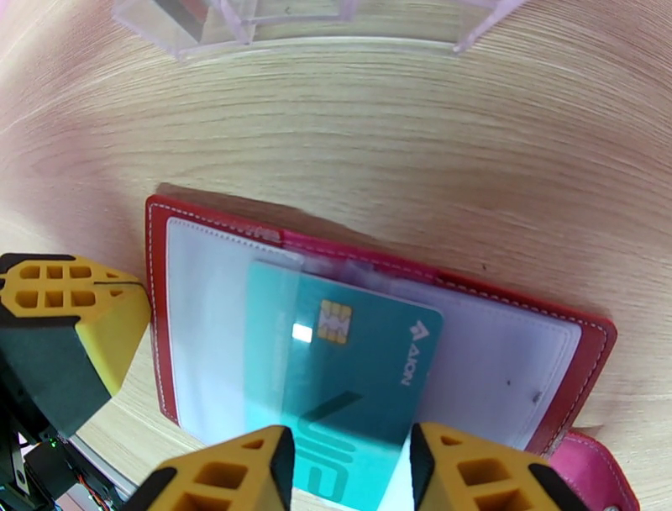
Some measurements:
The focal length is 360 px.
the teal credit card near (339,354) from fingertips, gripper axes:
0 centimetres to the left; 2 centimetres up; 1 centimetre forward
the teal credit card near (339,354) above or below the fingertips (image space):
above
